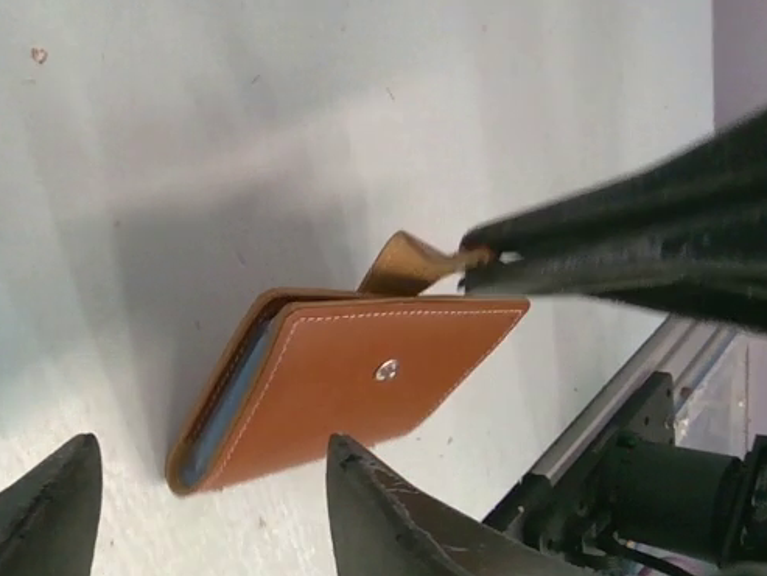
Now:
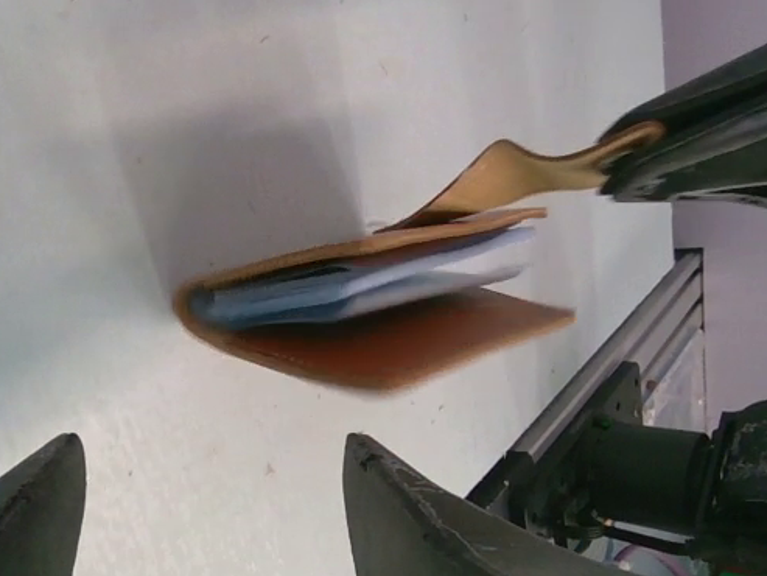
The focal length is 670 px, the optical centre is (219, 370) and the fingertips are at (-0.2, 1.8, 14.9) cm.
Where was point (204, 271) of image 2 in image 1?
[190, 332]
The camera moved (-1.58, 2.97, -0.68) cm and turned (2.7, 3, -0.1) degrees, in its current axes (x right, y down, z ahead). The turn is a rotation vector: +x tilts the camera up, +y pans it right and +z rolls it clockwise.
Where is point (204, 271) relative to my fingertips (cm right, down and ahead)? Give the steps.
Same point in image 1: (190, 332)
Lens distortion: small
With the camera's turn undone = (190, 332) rotated by (-2.7, -3, 0.1) degrees = (155, 363)
Parallax in y = 363 - 271 = 92 px
Pixels from centre = 363 - 370 = -7 px
Depth = (focal length × move down - pixels from centre × move ahead) / parallax = (670 × 2.97 - (-7) × (-0.68)) / 92 = (1989.9 - 4.76) / 92 = 1985.14 / 92 = 21.6 cm
Right of the camera = (x - centre x) × depth / focal length = (204 - 219) × 21.6 / 670 = -0.5 cm
Down from the camera = (y - centre y) × depth / focal length = (271 - 370) × 21.6 / 670 = -3.2 cm
From the fingertips = (right, down, depth) - fingertips = (-0.5, -3.2, 21.6) - (-0.2, 1.8, 14.9) = (-0.3, -5.0, 6.7) cm
Would the fingertips close on that exact spot? no
